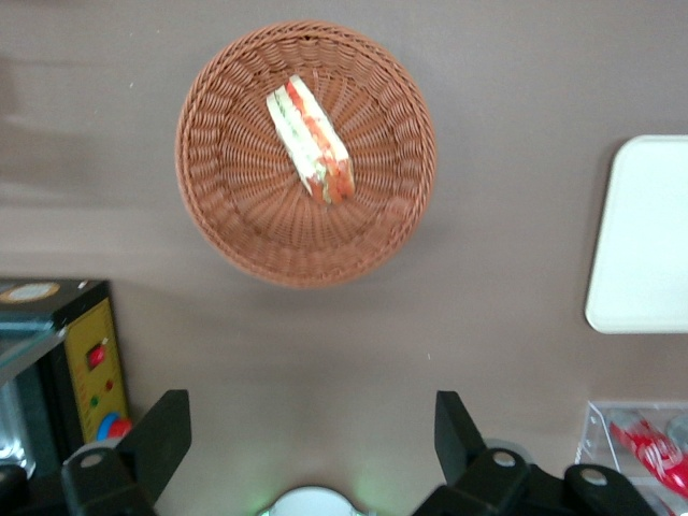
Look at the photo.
**depth of point (511, 467)**
101 mm.

**Compare point (490, 241) with point (216, 58): which one is closer to the camera?**
Point (216, 58).

**Give the depth of point (658, 41) relative to the camera.**
484 mm.

**From this vantage point, how far off is point (104, 429)?**
549 mm.

